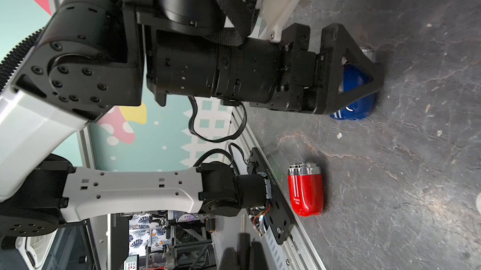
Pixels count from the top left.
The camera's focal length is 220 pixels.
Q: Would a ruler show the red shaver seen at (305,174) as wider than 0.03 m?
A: Yes
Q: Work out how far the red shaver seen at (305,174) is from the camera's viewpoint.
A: 30.2 cm
